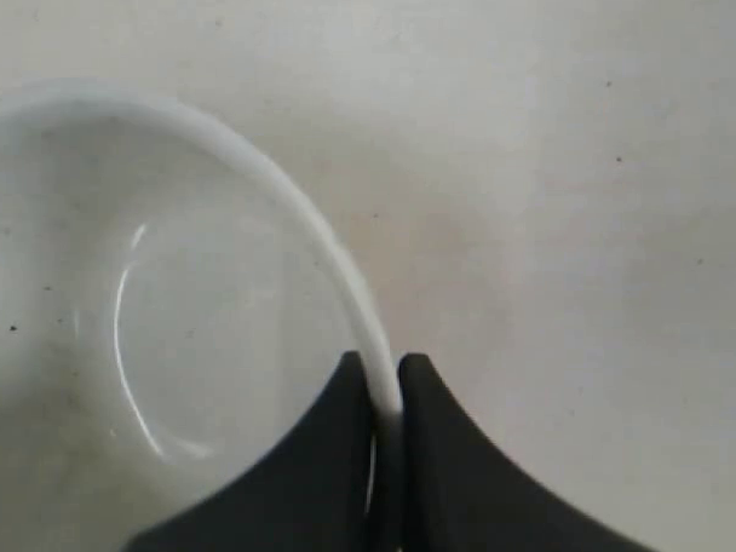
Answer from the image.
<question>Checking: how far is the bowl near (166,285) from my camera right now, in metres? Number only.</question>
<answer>0.155</answer>
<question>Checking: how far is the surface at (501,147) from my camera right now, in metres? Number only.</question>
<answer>0.149</answer>
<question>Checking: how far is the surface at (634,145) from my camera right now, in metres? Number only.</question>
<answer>0.142</answer>
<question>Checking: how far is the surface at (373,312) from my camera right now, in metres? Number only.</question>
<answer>0.166</answer>
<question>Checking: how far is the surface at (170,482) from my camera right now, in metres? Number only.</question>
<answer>0.158</answer>
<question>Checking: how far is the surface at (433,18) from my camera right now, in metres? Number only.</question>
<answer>0.146</answer>
